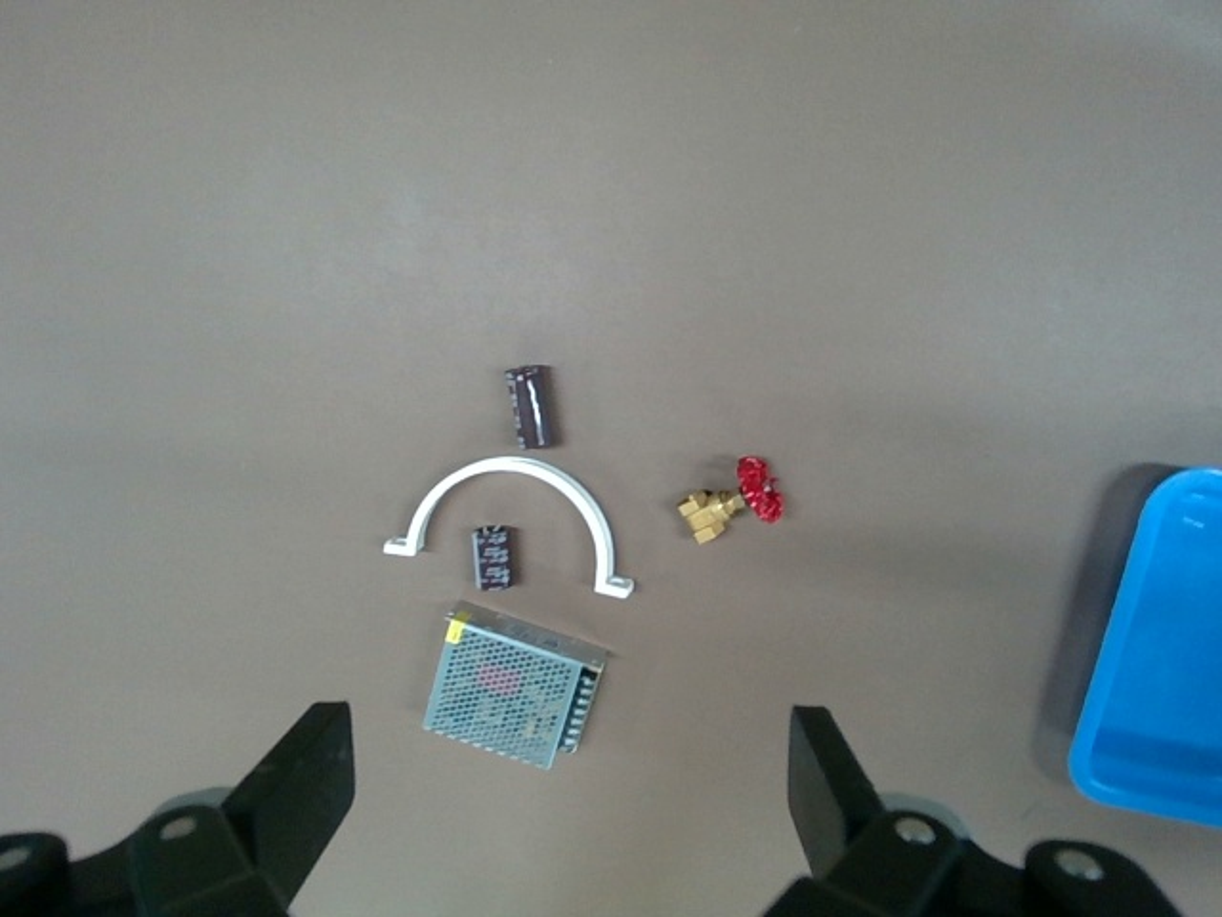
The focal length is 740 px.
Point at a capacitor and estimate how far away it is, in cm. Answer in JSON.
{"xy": [531, 405], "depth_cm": 55.6}
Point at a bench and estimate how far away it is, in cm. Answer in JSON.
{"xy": [611, 211], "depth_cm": 54.7}
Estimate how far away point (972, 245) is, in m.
0.527
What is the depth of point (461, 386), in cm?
58.3
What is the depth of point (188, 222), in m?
0.581
